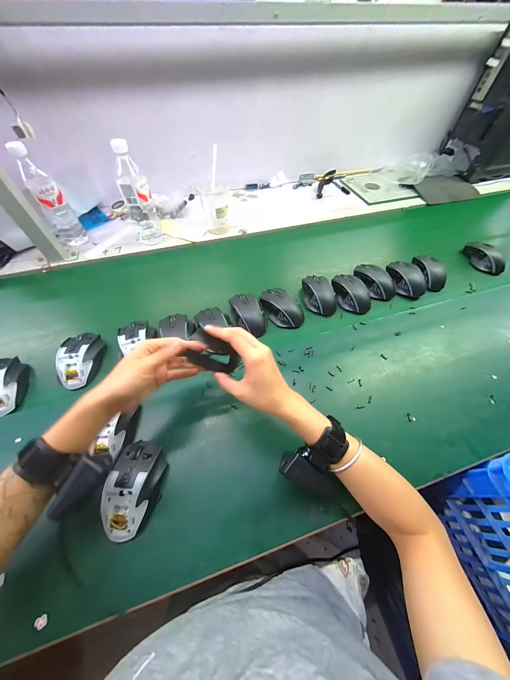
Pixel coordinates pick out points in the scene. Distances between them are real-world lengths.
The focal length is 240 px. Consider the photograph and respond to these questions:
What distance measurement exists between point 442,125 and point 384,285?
0.811 meters

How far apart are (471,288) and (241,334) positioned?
64.5 cm

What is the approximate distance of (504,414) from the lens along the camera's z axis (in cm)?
41.8

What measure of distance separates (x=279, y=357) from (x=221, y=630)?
1.156ft

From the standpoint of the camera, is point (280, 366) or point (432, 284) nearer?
point (280, 366)

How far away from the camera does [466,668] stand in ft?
0.595

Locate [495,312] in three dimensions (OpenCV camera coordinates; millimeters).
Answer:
(559, -65, 548)

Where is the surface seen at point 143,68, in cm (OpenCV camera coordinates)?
(-28.0, -68.0, 59.0)

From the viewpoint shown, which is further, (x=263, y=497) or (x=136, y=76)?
(x=136, y=76)

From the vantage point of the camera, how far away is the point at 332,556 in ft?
1.382

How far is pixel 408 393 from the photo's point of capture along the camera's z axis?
1.406 feet

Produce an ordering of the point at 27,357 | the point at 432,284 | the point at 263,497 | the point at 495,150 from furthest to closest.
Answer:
the point at 495,150 > the point at 432,284 > the point at 27,357 > the point at 263,497

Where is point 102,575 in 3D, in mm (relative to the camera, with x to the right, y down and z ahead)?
(-187, 289, 289)

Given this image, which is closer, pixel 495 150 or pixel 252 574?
pixel 252 574

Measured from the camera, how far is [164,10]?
0.587 metres

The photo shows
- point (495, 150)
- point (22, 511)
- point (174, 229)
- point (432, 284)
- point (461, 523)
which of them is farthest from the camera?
point (495, 150)

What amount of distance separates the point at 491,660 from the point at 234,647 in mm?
214

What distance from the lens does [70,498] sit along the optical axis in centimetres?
25.1

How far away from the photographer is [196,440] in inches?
15.09

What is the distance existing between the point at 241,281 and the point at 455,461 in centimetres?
73.1

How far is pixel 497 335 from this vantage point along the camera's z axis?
1.685 ft

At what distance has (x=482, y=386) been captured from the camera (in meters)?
0.448

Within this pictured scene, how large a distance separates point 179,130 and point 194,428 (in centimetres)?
84.8
